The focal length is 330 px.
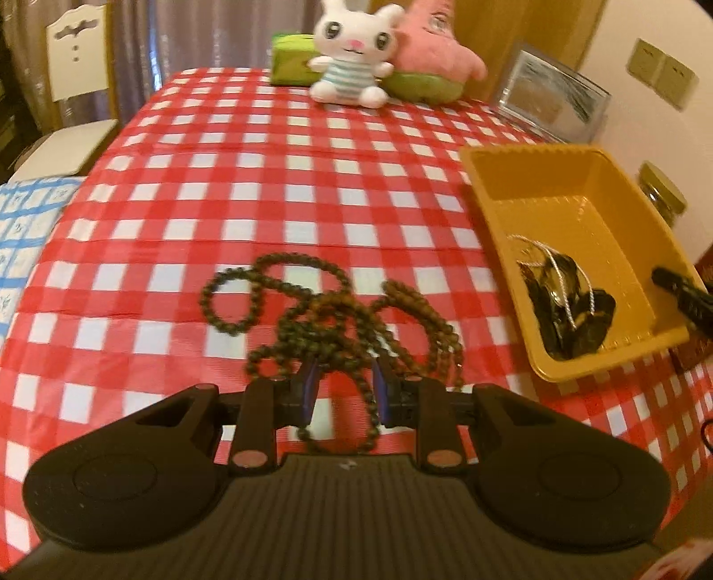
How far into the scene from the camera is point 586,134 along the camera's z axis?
0.479 meters

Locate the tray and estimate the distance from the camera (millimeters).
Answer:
[557,179], 336 millimeters

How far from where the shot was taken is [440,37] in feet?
1.369

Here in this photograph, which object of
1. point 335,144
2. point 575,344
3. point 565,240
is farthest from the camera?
point 335,144

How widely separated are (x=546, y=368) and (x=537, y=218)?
8.83 inches

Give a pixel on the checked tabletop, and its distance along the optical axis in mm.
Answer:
(223,201), 290 mm

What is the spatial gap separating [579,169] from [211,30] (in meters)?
1.423

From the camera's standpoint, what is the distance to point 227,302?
22.8 centimetres

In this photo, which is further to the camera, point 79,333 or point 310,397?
point 79,333

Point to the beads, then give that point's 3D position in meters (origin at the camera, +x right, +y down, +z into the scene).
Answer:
(330, 312), at (-0.013, 0.022, 0.238)

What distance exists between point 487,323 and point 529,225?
0.151 meters

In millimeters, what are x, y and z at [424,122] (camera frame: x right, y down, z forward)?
(119, -251, 469)

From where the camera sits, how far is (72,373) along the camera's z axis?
166 millimetres

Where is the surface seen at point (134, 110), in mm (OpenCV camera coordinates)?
(-1029, -831, 1198)

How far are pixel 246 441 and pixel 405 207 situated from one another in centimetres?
29.7

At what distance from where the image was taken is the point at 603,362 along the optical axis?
0.170 m

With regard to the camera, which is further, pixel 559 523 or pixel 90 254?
pixel 90 254

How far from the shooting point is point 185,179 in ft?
0.989

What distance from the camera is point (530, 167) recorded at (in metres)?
0.331

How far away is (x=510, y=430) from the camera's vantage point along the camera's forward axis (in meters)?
0.065
